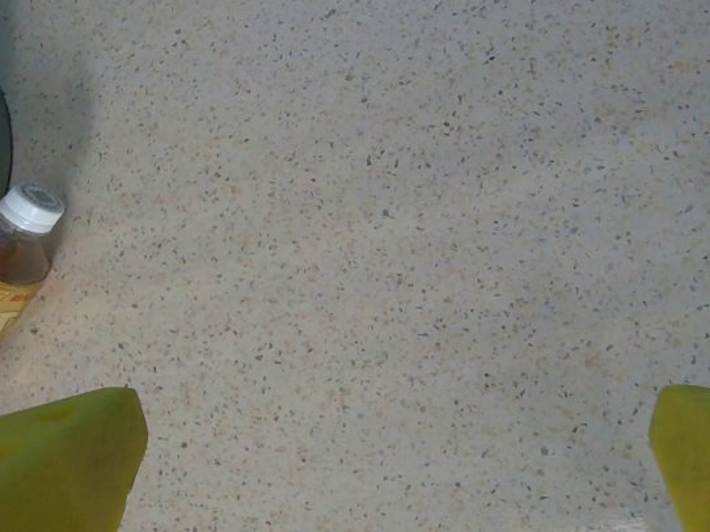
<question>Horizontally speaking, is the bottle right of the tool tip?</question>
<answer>no</answer>
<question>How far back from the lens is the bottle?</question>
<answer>~30.5 centimetres</answer>
